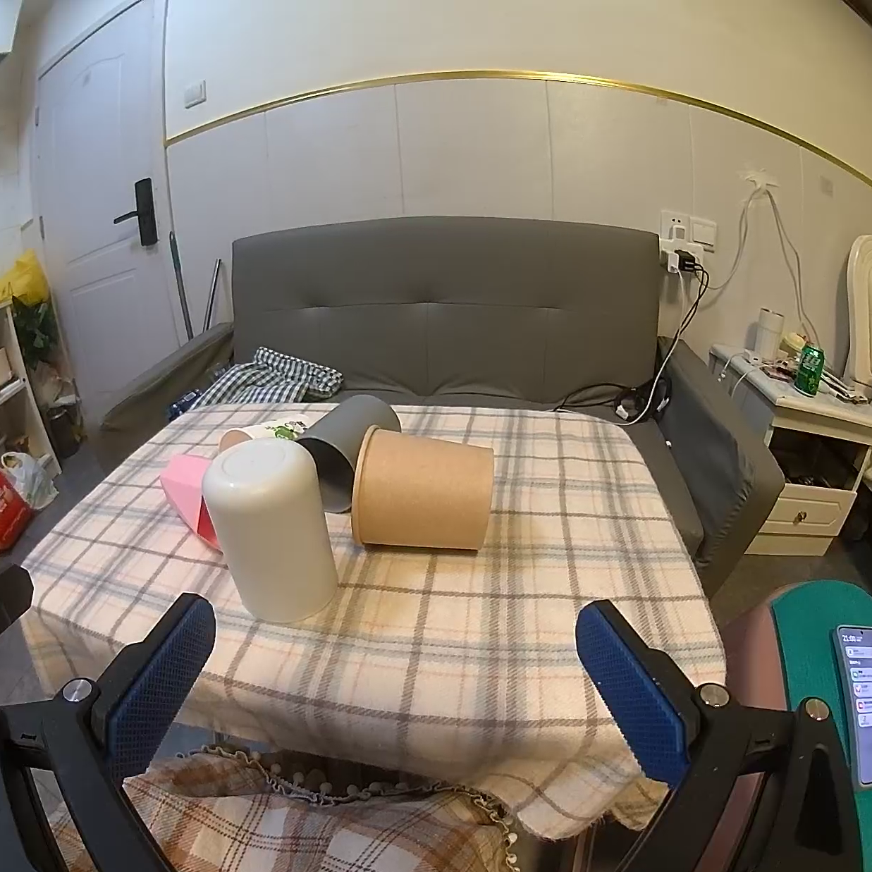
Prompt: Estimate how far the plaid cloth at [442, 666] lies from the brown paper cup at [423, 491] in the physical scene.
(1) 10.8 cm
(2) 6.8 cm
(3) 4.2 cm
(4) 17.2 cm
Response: 1

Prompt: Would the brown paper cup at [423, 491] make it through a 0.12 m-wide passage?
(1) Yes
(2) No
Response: 1

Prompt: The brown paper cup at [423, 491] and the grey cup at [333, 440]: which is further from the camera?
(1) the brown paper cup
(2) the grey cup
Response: 2

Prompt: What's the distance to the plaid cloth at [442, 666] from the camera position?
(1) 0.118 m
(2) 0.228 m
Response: 2

